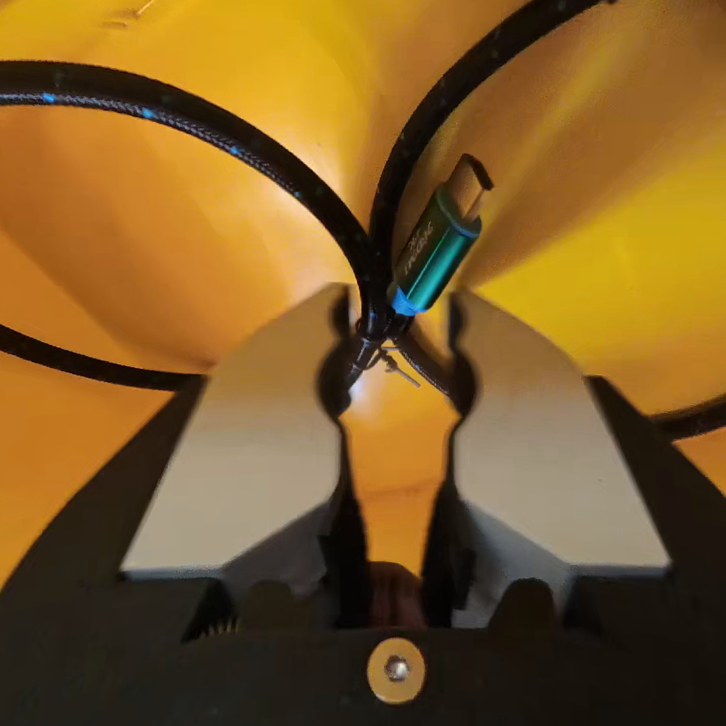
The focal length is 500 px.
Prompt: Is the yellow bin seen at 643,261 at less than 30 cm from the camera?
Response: yes

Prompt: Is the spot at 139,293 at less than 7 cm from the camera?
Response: no

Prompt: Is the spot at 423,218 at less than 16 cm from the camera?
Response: yes

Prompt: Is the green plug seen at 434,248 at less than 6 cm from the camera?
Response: no

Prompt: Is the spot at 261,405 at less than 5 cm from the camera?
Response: no

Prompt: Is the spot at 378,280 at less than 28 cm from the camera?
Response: yes

